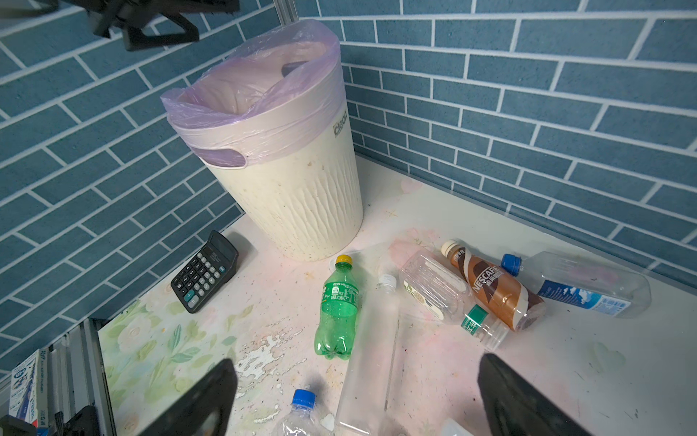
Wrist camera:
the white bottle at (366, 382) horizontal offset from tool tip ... Right 0.017m.
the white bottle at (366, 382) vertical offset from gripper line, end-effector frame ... Down 0.219m.
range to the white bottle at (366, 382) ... 0.315m.
